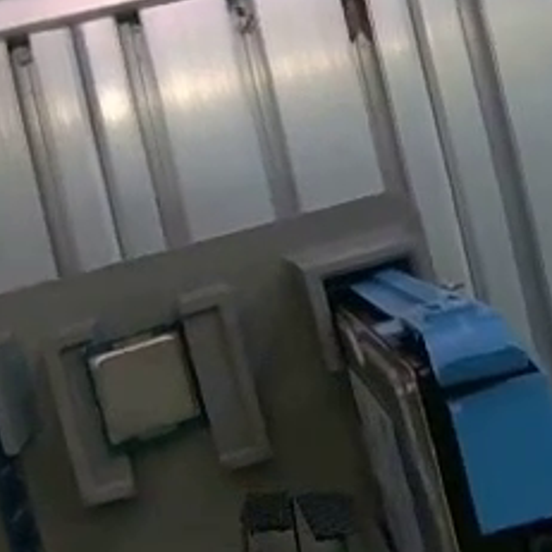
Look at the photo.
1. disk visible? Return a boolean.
true
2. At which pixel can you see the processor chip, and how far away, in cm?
<139, 388>, 31.6 cm
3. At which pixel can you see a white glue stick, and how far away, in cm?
I don't see the white glue stick anywhere in the frame.
